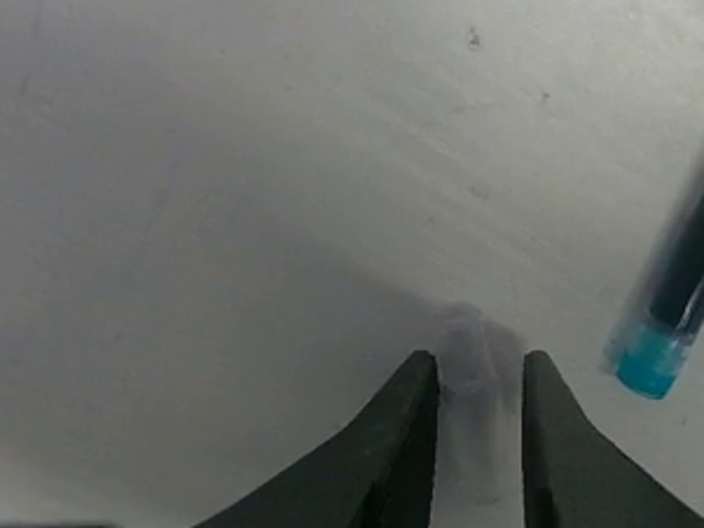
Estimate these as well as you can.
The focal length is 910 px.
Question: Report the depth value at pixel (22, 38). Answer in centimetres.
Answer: 13.5

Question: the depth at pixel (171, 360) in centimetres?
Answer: 15.1

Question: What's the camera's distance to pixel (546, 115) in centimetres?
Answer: 13.8

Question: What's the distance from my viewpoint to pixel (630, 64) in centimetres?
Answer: 13.5

